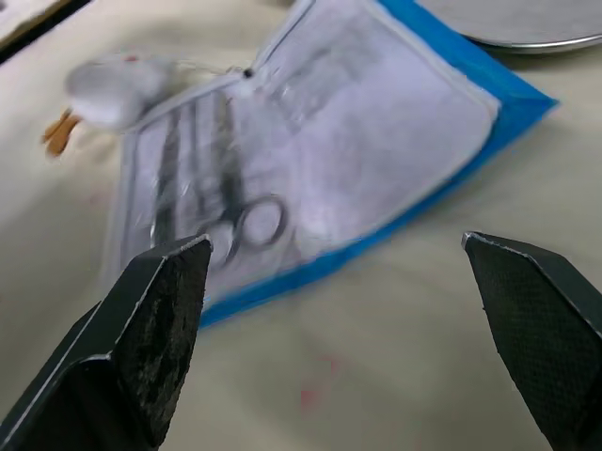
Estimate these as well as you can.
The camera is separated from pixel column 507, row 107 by one hundred nineteen millimetres.
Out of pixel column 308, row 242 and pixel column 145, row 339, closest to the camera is pixel column 145, row 339.
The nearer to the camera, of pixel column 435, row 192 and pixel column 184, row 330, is pixel column 184, row 330.
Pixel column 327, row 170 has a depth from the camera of one hundred thirty-eight millimetres.
